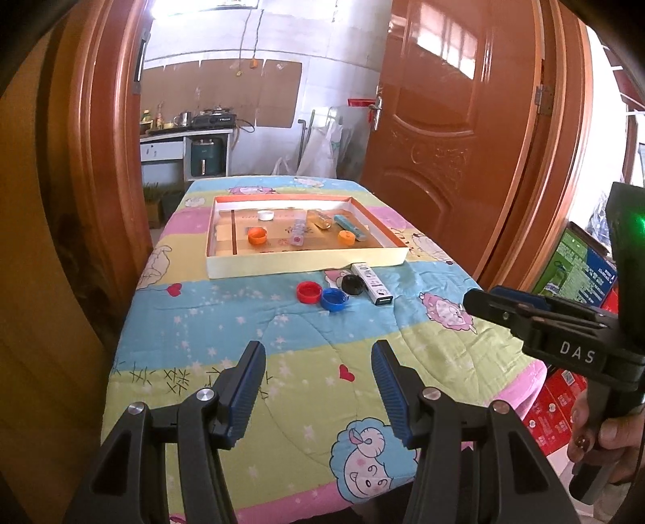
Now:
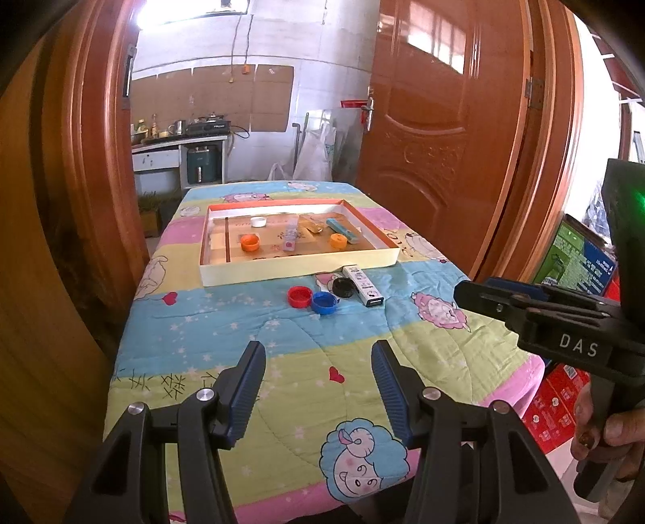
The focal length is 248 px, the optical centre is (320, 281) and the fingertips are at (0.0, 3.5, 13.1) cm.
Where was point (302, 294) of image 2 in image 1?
[312, 289]
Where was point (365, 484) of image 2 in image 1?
[375, 484]
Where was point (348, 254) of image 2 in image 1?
[356, 251]
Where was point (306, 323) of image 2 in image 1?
[315, 319]
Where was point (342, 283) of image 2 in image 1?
[351, 280]
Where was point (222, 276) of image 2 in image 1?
[229, 269]
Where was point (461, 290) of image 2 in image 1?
[470, 298]
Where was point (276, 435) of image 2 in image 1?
[285, 435]
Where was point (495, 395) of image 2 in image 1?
[500, 396]
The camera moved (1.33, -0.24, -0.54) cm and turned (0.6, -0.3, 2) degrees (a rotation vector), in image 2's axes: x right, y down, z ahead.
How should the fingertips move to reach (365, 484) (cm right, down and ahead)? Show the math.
Same point in image 1: (375, 484)
Lens distortion: too large to triangulate
Estimated depth ~ 14.0 cm
Right of the camera ~ 3.4 cm
Down from the camera ~ 15.5 cm
From the fingertips = (right, down, depth) - fingertips = (3.4, 15.5, 14.0) - (0.0, 3.5, 13.1) = (3.4, 12.0, 0.9) cm
Would closing now pinch that exact spot? no
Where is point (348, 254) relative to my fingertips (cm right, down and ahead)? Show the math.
Same point in image 1: (356, 251)
Lens distortion: small
With the camera's turn undone = (356, 251) rotated by (-0.6, 0.3, -2) degrees = (356, 252)
Shift in x = 356 - 348 = 8 px, too small to triangulate
Estimated depth ~ 34.7 cm
Right of the camera = (x - centre x) * depth / focal length = (348 - 320) * 34.7 / 248 = 3.9 cm
Down from the camera = (y - centre y) * depth / focal length = (254 - 281) * 34.7 / 248 = -3.8 cm
From the fingertips = (right, down, depth) - fingertips = (3.9, -3.8, 34.7) - (0.0, 3.5, 13.1) = (3.9, -7.3, 21.6) cm
Would closing now pinch that exact spot? no
